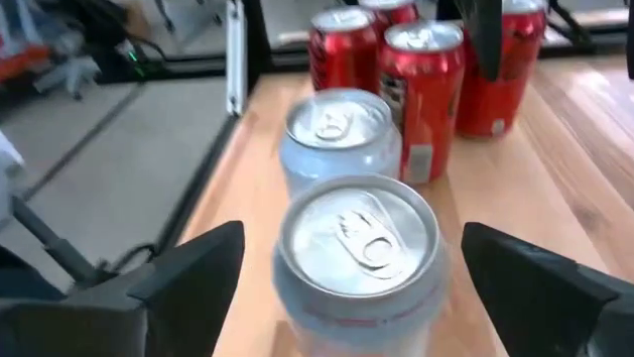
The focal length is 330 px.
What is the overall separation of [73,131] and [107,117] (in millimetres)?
228

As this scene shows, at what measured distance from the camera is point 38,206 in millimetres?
1669

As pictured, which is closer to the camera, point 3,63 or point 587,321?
point 587,321

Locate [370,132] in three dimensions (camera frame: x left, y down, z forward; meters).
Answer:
(-0.026, -0.022, 0.159)

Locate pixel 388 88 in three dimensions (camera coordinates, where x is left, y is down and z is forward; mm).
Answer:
(-53, -67, 243)

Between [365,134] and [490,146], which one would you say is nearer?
[365,134]

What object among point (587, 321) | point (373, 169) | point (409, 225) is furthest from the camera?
point (373, 169)

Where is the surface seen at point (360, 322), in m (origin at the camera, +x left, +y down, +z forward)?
(-0.014, 0.045, 0.102)

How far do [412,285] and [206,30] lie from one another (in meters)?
4.00

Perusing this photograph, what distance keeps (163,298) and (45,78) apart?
359.5cm

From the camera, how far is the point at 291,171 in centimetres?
16.3

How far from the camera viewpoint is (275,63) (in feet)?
1.66

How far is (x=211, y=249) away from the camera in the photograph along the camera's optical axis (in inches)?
3.25

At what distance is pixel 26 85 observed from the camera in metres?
2.71

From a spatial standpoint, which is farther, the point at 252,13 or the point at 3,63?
the point at 3,63

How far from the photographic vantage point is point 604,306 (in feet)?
0.19

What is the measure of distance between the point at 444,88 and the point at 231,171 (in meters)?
0.22

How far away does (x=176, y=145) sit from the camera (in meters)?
1.95

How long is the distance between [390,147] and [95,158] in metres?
2.24

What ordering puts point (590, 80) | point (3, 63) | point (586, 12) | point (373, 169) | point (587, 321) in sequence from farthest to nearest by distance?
point (3, 63) → point (586, 12) → point (590, 80) → point (373, 169) → point (587, 321)

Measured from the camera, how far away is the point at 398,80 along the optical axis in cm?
23.3

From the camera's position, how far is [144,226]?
146.6cm

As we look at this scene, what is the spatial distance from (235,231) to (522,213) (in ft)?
0.81
